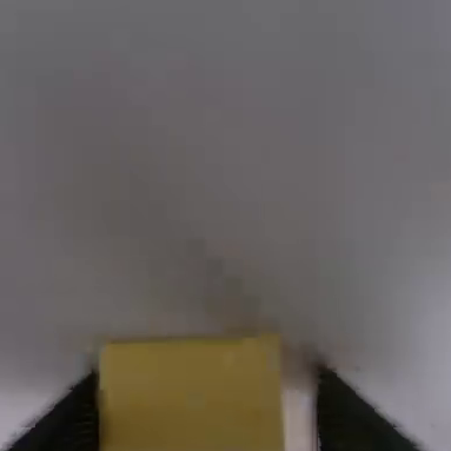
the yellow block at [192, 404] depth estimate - 8.2cm
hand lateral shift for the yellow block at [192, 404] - left 0.3cm
